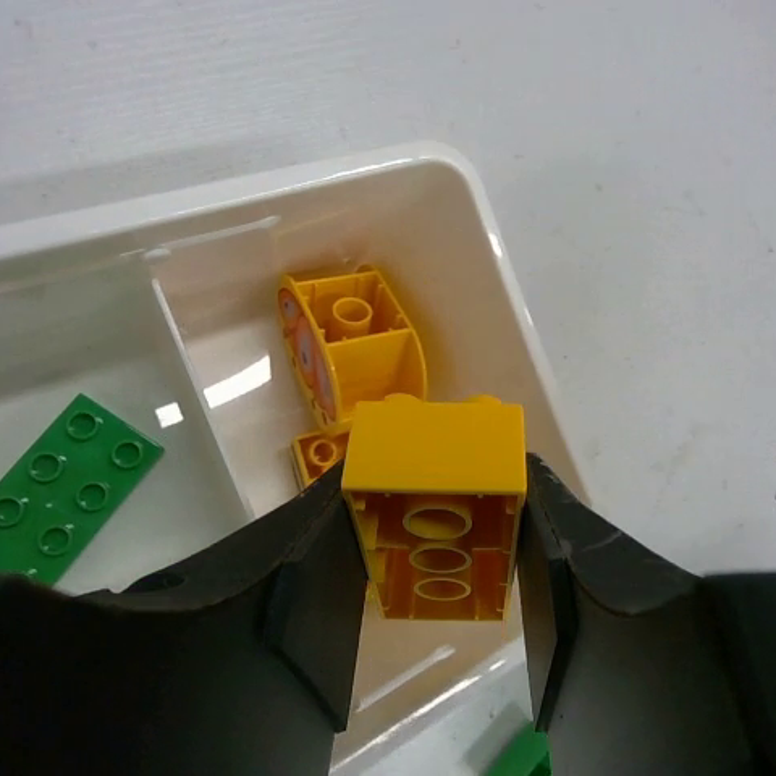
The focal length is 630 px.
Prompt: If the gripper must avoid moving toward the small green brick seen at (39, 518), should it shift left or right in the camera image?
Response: right

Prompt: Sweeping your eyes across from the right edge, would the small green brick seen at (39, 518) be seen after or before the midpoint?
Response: after

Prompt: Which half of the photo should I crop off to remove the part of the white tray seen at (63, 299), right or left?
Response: left

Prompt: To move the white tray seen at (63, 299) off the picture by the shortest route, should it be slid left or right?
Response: left

